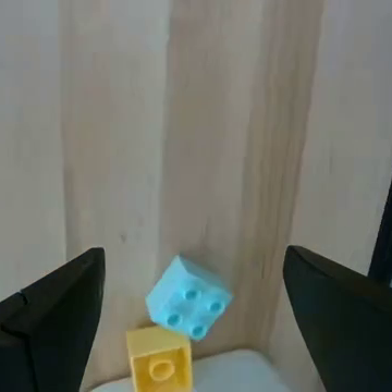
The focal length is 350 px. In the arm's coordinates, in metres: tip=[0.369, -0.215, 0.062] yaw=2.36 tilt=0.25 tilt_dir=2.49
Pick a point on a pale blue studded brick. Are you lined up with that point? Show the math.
Pale blue studded brick: pixel (185, 296)
Where the gripper would land: (149, 193)
Error right in the image ≈ 0.013 m
Error up in the image ≈ -0.050 m
Image right, in the arm's axes = (cos(yaw), sin(yaw)) = (cos(2.36), sin(2.36)) = (-0.710, 0.704)
Image up, in the arm's axes = (-sin(yaw), cos(yaw)) = (-0.704, -0.710)
Move = error right × image right + error up × image up = 0.013 × (-0.710, 0.704) + (-0.050) × (-0.704, -0.710) = (0.026, 0.045) m
New position = tip + move = (0.369, -0.215) + (0.026, 0.045) = (0.395, -0.170) m
Length of the move = √(0.026² + 0.045²) = 0.052 m
Lined up (within 0.02 m)? 0.052 ≥ 0.02, so no
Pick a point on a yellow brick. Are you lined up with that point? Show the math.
Yellow brick: pixel (161, 357)
Where the gripper would land: (149, 193)
Error right in the image ≈ 0.001 m
Error up in the image ≈ -0.086 m
Image right, in the arm's axes = (cos(yaw), sin(yaw)) = (cos(2.36), sin(2.36)) = (-0.710, 0.704)
Image up, in the arm's axes = (-sin(yaw), cos(yaw)) = (-0.704, -0.710)
Move = error right × image right + error up × image up = 0.001 × (-0.710, 0.704) + (-0.086) × (-0.704, -0.710) = (0.060, 0.062) m
New position = tip + move = (0.369, -0.215) + (0.060, 0.062) = (0.429, -0.153) m
Length of the move = √(0.060² + 0.062²) = 0.086 m
Lined up (within 0.02 m)? 0.086 ≥ 0.02, so no
